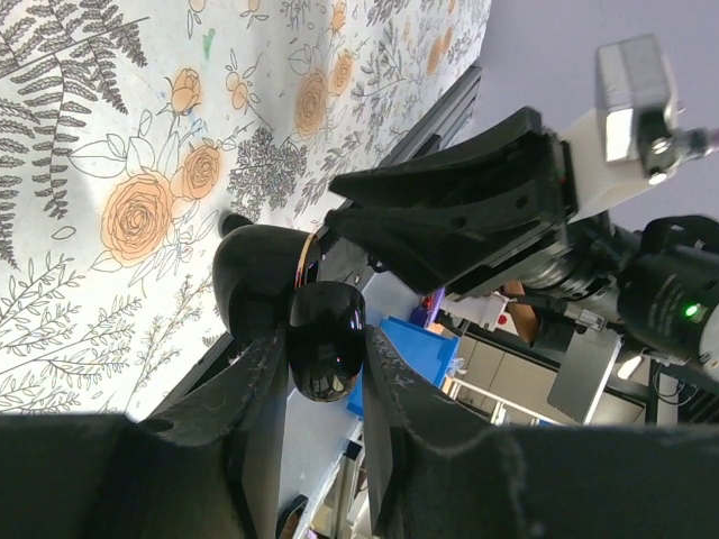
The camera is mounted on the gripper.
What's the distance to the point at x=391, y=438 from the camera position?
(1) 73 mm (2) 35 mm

1

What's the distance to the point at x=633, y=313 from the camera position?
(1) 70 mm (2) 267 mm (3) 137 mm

2

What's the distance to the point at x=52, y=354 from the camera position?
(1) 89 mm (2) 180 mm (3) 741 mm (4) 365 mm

2

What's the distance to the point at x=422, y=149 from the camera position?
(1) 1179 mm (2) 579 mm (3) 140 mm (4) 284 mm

2

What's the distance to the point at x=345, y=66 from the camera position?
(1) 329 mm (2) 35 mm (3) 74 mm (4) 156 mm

1

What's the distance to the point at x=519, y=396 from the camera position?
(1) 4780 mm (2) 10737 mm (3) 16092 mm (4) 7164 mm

1

